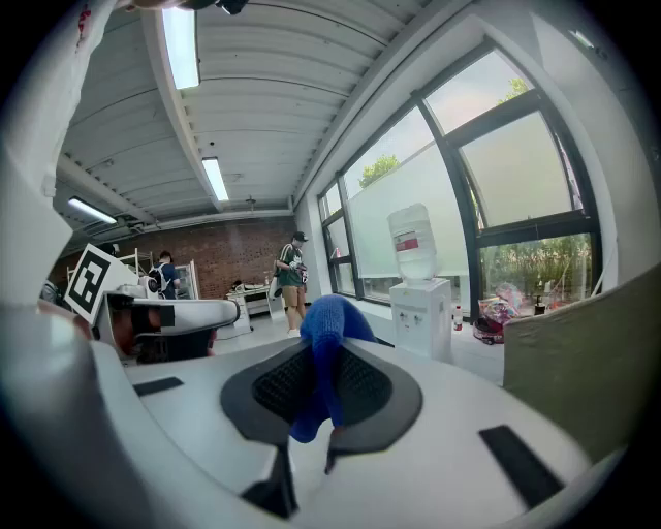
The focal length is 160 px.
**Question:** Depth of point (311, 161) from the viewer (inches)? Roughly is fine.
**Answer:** 99

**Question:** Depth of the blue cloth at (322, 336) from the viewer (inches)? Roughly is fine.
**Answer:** 3

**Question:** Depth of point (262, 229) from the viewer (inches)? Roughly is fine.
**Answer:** 153

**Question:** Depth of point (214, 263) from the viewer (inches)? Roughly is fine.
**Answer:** 131

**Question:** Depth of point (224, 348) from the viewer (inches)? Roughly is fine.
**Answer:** 79

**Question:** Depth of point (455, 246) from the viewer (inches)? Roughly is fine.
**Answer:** 45

